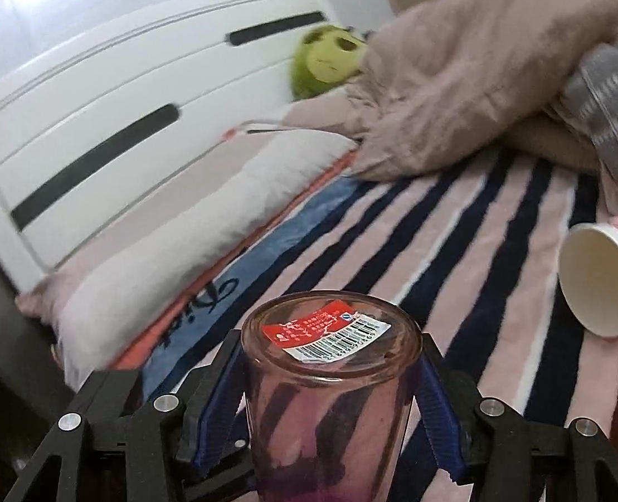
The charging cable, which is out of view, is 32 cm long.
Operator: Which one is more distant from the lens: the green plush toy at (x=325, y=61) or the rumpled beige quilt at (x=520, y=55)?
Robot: the green plush toy
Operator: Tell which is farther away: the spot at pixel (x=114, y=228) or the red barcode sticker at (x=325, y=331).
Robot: the spot at pixel (x=114, y=228)
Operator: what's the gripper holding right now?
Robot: a clear pinkish cup or jar
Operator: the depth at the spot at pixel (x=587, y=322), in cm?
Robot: roughly 18.7 centimeters
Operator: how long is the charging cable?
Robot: 32 cm
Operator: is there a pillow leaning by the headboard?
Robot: Yes, there's a pillow by the headboard.
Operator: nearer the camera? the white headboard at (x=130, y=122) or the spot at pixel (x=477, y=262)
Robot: the spot at pixel (x=477, y=262)
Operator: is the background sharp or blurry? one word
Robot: blurry
